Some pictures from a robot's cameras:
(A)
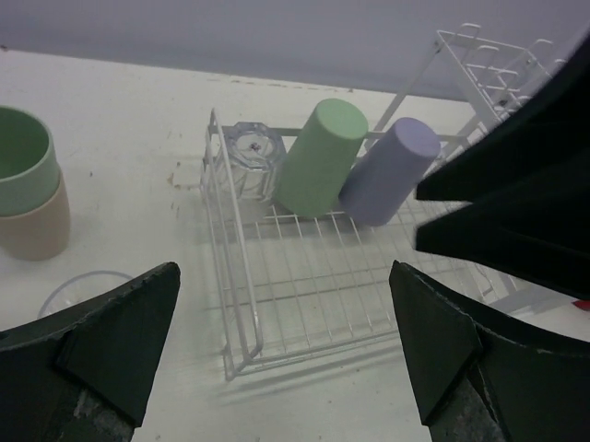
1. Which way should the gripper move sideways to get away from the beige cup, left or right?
right
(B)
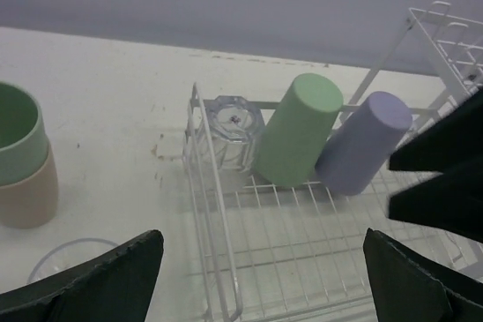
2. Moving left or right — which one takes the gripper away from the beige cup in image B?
right
